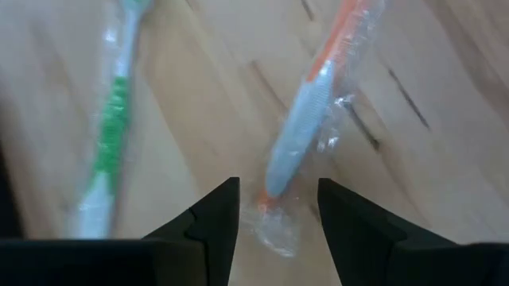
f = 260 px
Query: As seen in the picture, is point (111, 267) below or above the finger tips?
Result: below
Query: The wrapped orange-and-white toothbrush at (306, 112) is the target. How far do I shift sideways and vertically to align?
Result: 1.2cm to the right, then 2.9cm up
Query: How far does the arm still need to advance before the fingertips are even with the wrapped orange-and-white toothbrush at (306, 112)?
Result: 1.5cm
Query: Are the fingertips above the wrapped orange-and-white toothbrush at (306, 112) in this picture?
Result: no
